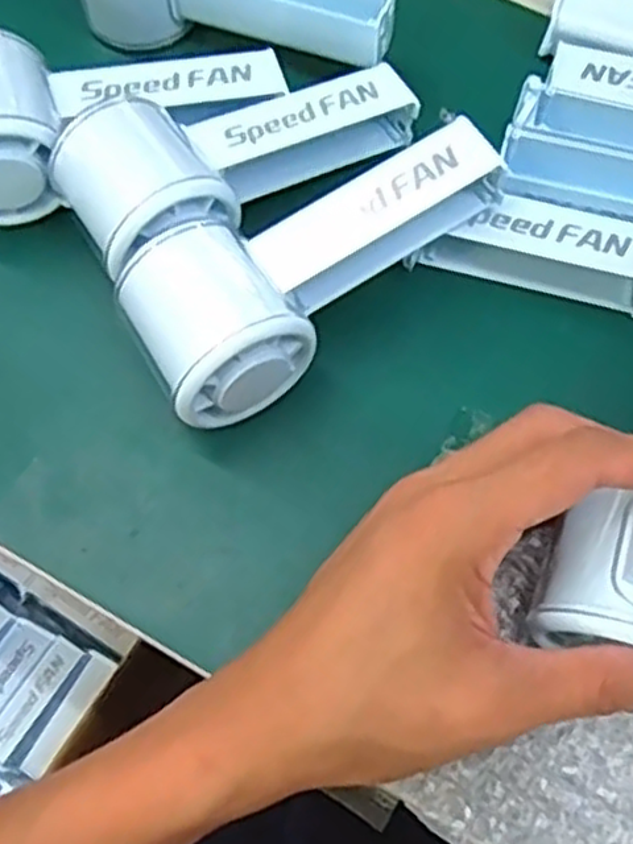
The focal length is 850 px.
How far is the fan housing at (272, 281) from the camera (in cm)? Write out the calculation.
Edge pixels: (140, 343), (502, 161)
Actual size ≈ 15.5 cm
Size in pixels = √((502 − 140)² + (343 − 161)²) = 405 px
Distance = focal length × actual size ÷ size in pixels = 850 × 15.5 ÷ 405 = 32.5 cm
